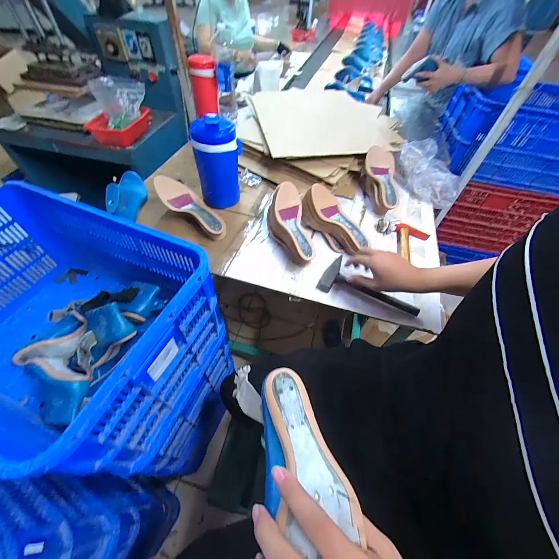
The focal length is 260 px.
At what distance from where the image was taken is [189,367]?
0.65m

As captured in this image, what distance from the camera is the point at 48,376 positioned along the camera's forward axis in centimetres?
55.8

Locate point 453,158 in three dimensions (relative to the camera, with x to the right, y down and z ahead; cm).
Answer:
(77.8, -54.3, 114.9)

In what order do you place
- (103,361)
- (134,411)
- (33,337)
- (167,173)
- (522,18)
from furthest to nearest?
(522,18) → (167,173) → (33,337) → (103,361) → (134,411)

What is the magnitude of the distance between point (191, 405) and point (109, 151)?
38.63 inches

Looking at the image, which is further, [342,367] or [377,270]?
[377,270]

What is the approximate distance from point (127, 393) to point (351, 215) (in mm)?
784

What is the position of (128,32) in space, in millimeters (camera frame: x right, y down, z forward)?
(-615, -1003, 1045)

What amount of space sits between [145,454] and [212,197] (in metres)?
0.73

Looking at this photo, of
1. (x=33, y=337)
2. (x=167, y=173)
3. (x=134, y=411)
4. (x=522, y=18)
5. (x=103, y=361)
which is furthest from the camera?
(x=522, y=18)

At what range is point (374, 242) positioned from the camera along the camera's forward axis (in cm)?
81.9

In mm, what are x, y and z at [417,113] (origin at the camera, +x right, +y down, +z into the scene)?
(797, -959, 1487)

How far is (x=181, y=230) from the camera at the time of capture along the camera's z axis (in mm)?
757

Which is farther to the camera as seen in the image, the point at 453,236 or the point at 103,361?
the point at 453,236

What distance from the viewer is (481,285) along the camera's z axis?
1.047 feet

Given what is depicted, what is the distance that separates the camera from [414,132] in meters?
1.33

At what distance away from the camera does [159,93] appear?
3.693 feet

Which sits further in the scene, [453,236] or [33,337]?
[453,236]

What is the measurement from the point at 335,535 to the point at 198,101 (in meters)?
1.60

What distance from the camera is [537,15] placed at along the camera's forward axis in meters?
1.07

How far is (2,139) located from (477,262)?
5.597 ft

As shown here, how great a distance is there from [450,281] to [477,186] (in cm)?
107.9

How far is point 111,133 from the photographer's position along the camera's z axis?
93.6 cm
